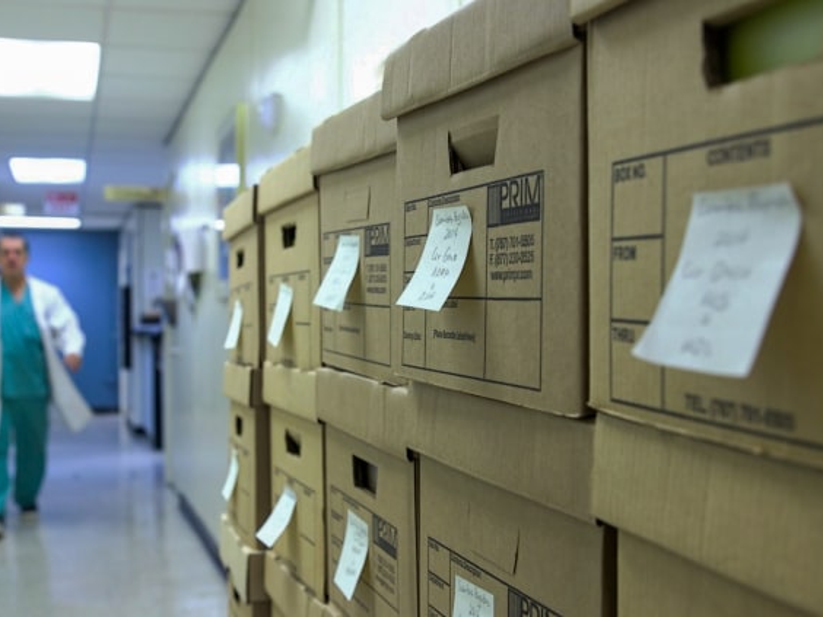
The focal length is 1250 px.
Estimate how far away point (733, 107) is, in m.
0.87
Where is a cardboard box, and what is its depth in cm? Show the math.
Position in the image: (375, 225)
Edges: (355, 105), (366, 374)
Apparent span = √((366 - 355)² + (374 - 105)²) = 269 px
Physical span ≈ 25.3 cm
Depth = focal length × physical span / apparent span = 1250 × 25.3 / 269 = 117.6 cm
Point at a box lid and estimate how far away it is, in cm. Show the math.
Position in the image: (366, 410)
Edges: (317, 378), (412, 435)
Apparent span = √((412 - 317)² + (435 - 378)²) = 111 px
Physical span ≈ 10.2 cm
Depth = focal length × physical span / apparent span = 1250 × 10.2 / 111 = 114.9 cm
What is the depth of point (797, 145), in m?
0.85
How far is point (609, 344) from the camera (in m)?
0.92
